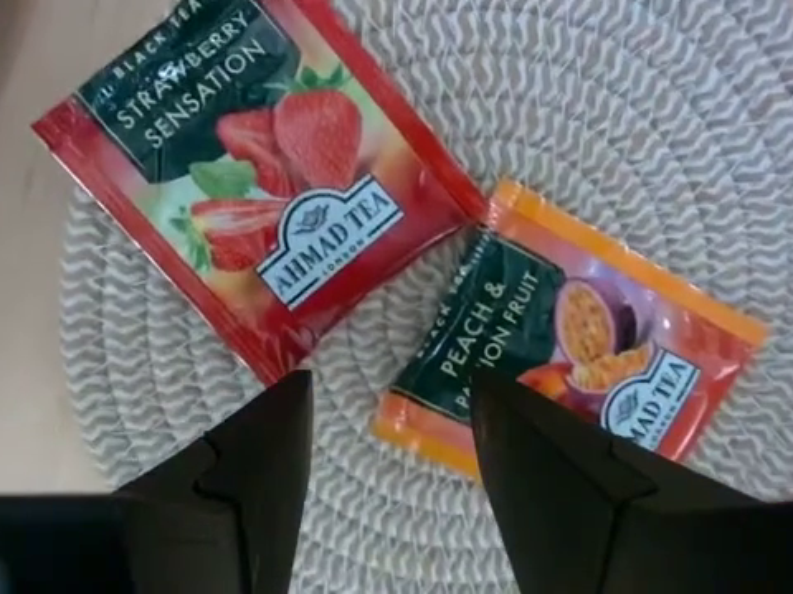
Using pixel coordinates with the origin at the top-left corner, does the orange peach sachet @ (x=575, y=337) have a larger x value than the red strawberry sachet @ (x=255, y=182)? yes
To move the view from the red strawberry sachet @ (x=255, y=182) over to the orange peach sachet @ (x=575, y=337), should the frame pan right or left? right
